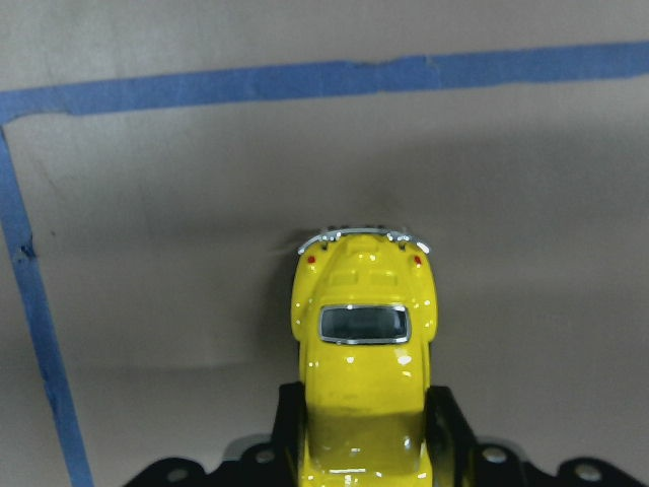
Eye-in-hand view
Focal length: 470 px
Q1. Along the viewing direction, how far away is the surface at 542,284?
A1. 15.9 cm

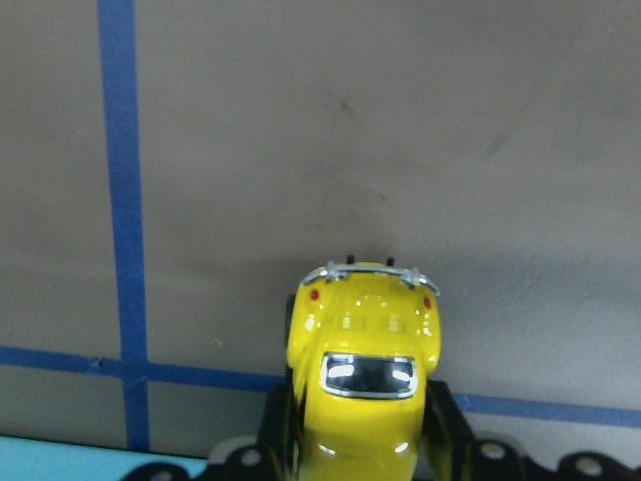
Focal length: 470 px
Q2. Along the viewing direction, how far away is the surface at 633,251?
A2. 16.6 cm

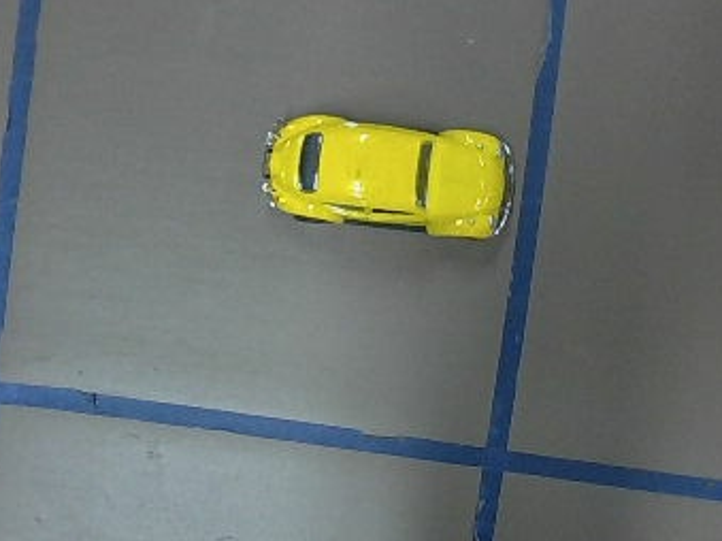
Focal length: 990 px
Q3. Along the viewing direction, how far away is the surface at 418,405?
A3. 46.4 cm

